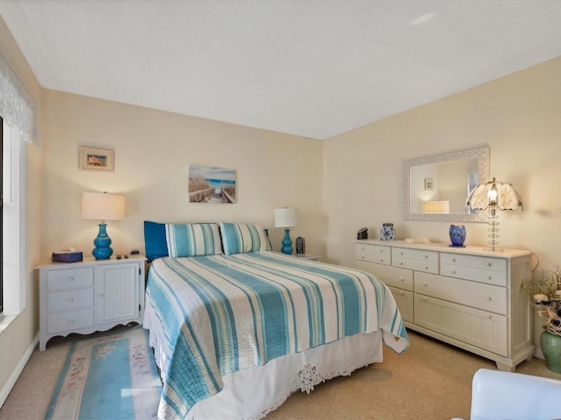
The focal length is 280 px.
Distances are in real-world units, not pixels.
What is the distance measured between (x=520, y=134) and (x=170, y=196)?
350cm

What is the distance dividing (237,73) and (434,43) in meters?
1.52

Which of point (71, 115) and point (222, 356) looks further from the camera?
point (71, 115)

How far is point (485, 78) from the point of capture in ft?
8.46

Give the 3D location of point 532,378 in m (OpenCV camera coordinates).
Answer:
(0.86, 0.58, 0.99)

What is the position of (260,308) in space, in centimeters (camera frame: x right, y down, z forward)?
(-12, 57, 163)

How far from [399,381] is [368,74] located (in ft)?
7.97

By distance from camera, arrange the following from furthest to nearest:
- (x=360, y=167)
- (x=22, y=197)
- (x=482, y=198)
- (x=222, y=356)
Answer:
(x=360, y=167)
(x=482, y=198)
(x=22, y=197)
(x=222, y=356)

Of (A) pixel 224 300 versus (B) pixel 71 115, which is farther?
(B) pixel 71 115

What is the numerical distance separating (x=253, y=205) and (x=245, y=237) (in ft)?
2.32

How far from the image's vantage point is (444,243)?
2.97 metres

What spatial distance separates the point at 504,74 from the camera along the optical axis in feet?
8.24

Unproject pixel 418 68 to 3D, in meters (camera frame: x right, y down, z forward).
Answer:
(1.15, -1.18, 2.39)

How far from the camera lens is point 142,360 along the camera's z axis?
2193mm

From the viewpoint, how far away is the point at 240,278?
202 cm

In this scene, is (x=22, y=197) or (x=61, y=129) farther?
(x=61, y=129)

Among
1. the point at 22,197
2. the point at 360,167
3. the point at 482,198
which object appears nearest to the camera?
the point at 22,197

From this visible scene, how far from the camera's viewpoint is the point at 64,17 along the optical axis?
67.7 inches

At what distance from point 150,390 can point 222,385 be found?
766mm

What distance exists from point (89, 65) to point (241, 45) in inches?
51.5

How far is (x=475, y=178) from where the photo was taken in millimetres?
2729

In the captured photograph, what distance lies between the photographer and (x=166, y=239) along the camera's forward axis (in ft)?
9.98

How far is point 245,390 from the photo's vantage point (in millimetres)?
1577
